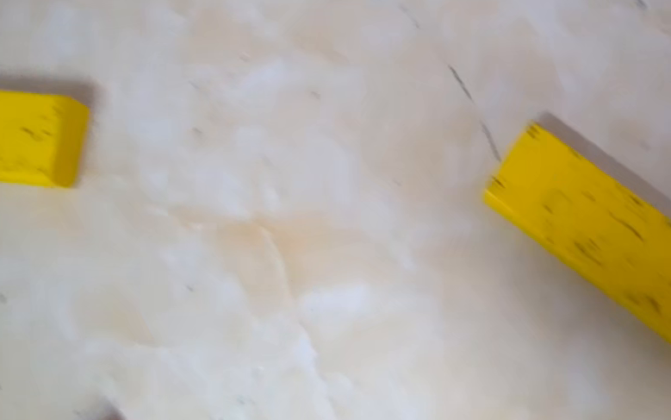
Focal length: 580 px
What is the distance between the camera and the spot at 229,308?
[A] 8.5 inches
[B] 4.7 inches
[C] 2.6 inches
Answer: A
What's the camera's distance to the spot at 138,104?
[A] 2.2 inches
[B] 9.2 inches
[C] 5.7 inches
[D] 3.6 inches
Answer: B
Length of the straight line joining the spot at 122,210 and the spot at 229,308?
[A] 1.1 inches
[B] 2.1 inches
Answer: B
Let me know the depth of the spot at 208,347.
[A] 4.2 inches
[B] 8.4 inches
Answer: B
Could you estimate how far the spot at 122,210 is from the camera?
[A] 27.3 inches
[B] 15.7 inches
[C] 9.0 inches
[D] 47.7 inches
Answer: C
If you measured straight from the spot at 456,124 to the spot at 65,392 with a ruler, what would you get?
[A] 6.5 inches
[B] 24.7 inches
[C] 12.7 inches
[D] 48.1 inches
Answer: A
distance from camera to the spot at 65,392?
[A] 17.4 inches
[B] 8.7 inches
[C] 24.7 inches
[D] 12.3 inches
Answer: B
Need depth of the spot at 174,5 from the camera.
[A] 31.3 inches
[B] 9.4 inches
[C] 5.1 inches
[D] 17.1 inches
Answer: B
